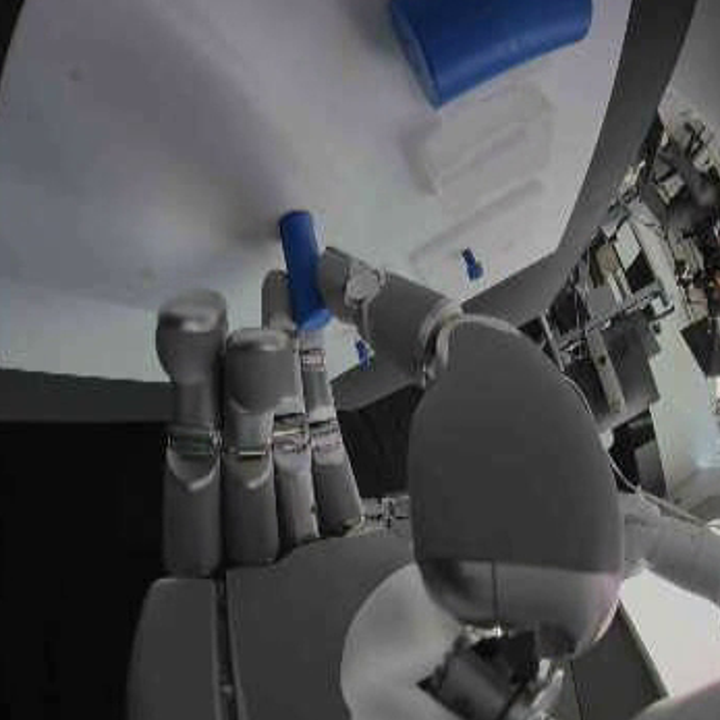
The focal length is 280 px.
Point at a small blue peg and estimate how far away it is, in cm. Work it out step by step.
Pixel: (301, 266)
Edge pixels: (295, 210), (312, 329)
Apparent size = √((312 - 295)² + (329 - 210)²) = 120 px
True size ≈ 4.7 cm
Distance = focal length · true size / apparent size = 280 · 4.7 / 120 = 11.0 cm
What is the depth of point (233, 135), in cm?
8.0
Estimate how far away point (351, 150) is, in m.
0.11
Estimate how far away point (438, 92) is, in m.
0.07
